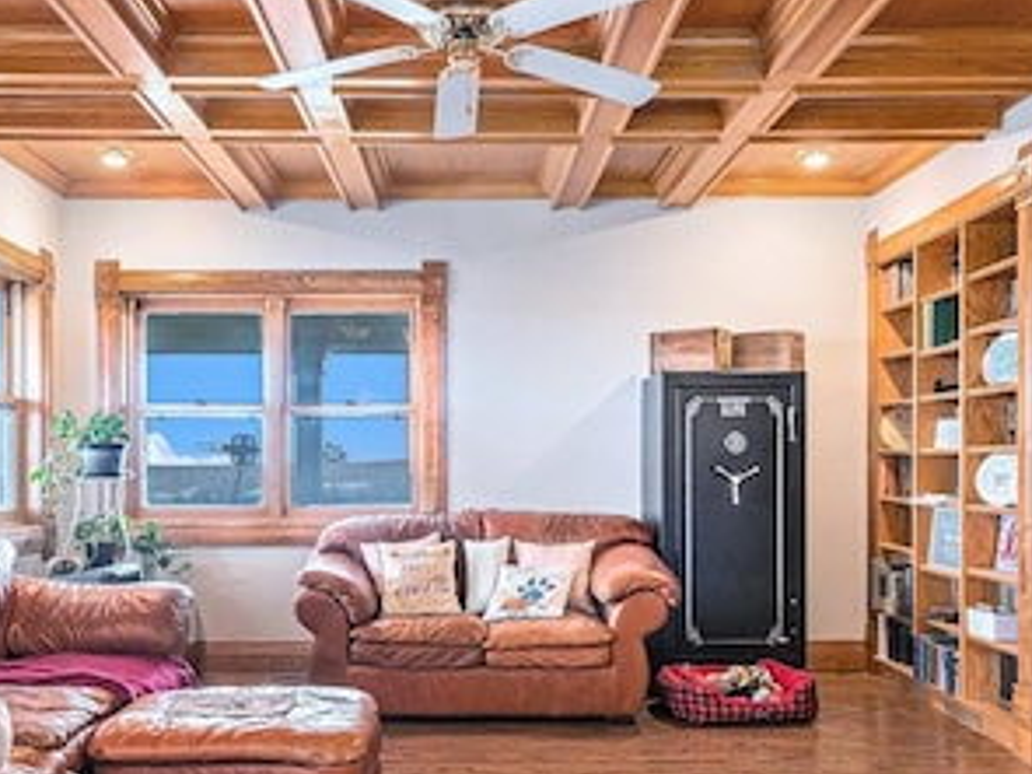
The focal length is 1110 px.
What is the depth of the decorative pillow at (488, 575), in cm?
567.2
